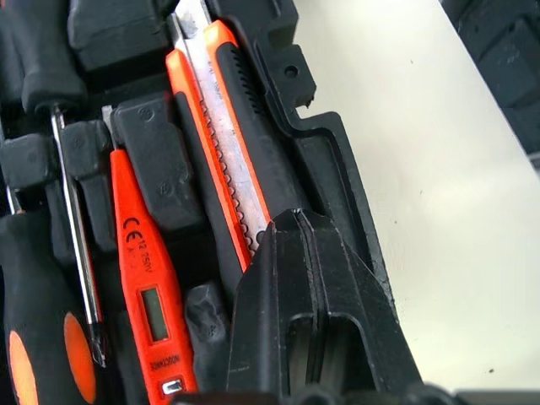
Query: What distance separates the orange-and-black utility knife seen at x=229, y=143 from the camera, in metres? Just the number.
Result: 0.115
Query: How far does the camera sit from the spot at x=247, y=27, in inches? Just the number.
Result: 4.7
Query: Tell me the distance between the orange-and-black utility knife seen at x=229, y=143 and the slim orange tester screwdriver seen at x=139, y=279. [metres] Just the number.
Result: 0.053
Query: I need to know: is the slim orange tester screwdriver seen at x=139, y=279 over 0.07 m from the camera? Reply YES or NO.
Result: YES.
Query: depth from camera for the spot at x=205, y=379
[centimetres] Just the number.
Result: 9.9
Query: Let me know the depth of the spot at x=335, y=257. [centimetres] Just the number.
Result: 7.0
